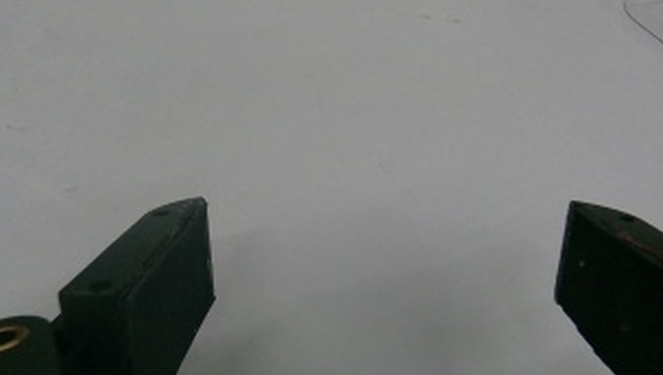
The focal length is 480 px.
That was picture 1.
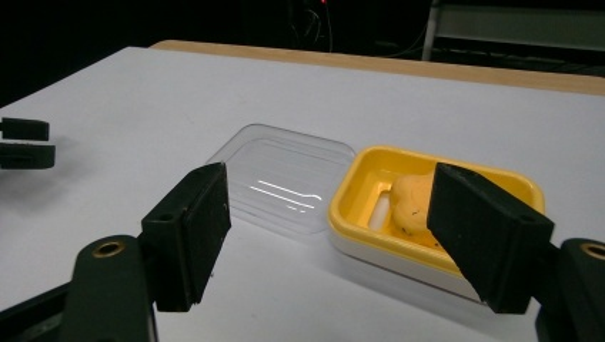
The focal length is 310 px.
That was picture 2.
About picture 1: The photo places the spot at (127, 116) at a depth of 193 millimeters.
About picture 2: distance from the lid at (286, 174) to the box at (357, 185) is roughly 79 millimeters
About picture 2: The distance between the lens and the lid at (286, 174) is 296 millimeters.
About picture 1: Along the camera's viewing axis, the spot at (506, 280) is 158 millimeters out.
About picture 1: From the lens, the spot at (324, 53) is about 232 millimeters away.
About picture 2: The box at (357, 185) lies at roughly 242 millimeters from the camera.
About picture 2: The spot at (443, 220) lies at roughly 93 millimeters from the camera.
